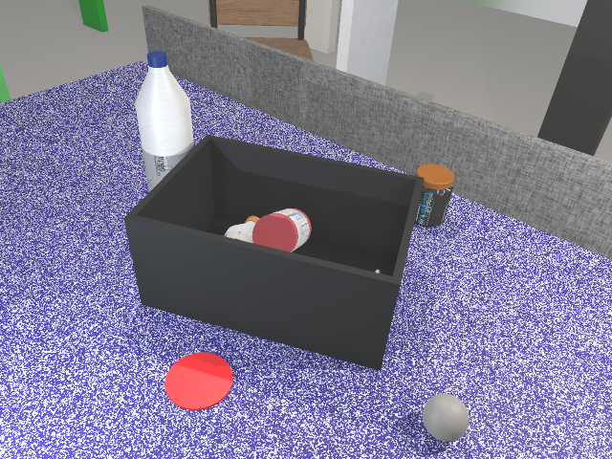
> Tell me the distance from the viewpoint to the jar seen at (434, 194). (Unit: mm)
About 952mm
> Tell me the distance from the viewpoint to the coaster seen at (199, 381). (Unit: mm)
About 698mm
> Tell me the distance from the viewpoint to the bottle seen at (163, 120). (Unit: mm)
About 823mm
> Tell me the distance from the viewpoint to point (251, 135). (Unit: mm)
About 1261mm
